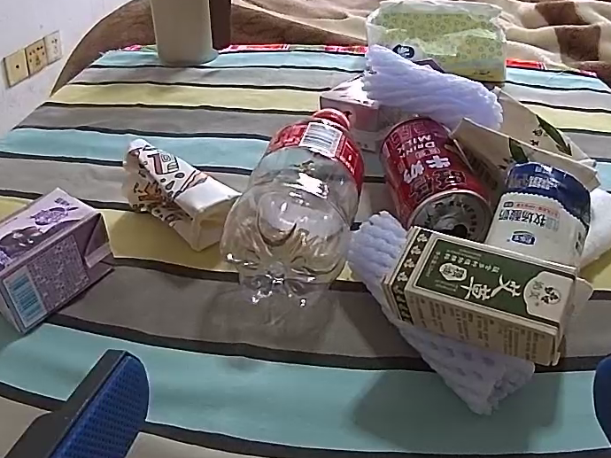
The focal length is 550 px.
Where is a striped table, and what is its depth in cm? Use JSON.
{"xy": [291, 426], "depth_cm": 20.7}
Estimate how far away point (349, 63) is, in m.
0.558
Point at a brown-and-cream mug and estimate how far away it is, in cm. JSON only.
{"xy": [181, 1], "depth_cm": 49.7}
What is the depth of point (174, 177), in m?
0.285
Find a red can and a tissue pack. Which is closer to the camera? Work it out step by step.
Red can: pixel (433, 169), depth ≈ 28.8 cm
Tissue pack: pixel (437, 37), depth ≈ 52.9 cm
Compare the depths: 28.8 < 52.9
Closer to the camera: red can
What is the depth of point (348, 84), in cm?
42.0
